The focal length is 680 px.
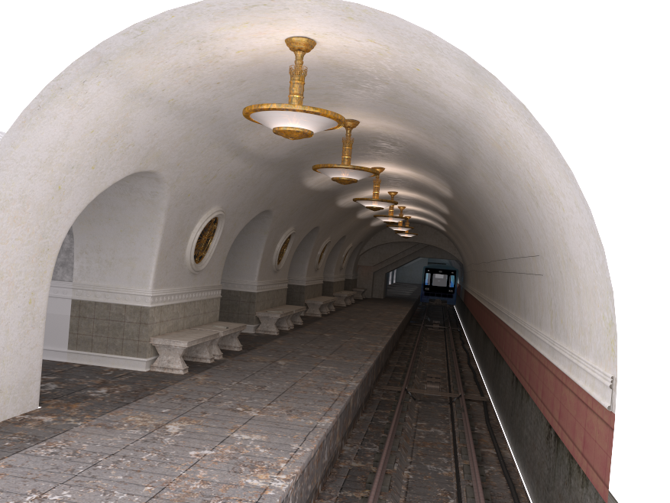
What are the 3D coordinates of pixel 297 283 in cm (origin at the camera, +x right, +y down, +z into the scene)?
(-122, 103, 2205)

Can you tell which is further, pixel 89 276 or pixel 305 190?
pixel 305 190

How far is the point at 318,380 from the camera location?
419 inches

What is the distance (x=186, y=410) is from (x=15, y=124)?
3.76 metres

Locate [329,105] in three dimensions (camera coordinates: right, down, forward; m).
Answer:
(-0.07, -1.98, 9.24)

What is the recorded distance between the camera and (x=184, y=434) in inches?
272

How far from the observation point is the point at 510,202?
8.76 meters

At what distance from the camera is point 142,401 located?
817cm

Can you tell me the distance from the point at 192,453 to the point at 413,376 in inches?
468

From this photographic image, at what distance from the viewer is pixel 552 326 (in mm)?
7836

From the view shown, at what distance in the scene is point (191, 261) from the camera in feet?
37.3

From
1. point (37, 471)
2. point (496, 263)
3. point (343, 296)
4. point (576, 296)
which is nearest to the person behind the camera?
point (37, 471)

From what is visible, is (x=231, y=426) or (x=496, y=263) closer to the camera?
(x=231, y=426)

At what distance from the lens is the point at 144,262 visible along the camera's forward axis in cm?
1015

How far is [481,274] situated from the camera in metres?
20.5

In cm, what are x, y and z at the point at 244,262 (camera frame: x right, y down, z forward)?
(-215, 26, 1612)

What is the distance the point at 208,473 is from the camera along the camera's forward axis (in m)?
5.77

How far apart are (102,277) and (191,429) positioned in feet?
13.3

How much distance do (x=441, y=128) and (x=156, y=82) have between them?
3594 mm

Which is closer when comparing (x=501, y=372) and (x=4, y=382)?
(x=4, y=382)

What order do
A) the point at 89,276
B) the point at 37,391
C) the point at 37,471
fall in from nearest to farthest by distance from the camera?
1. the point at 37,471
2. the point at 37,391
3. the point at 89,276

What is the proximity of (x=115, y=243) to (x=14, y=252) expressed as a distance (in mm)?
3503

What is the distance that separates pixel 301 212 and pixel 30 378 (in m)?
10.6
